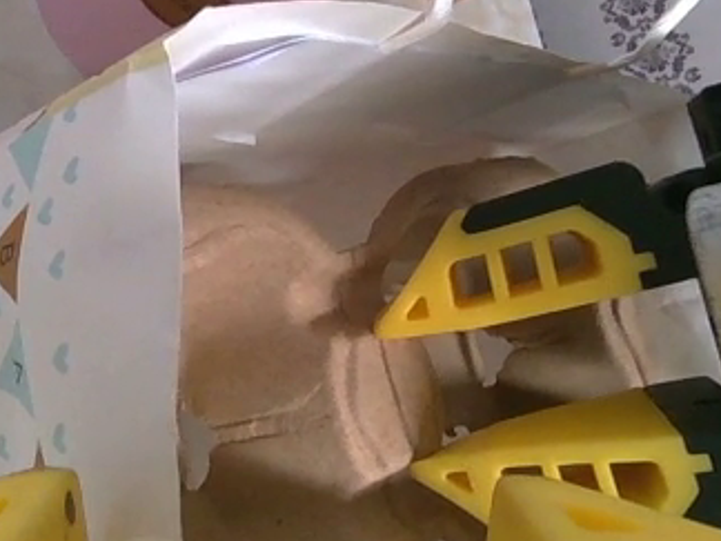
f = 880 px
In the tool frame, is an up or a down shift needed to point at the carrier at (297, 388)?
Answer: It's down in the gripper's frame.
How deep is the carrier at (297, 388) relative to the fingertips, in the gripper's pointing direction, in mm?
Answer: Around 88 millimeters to go.
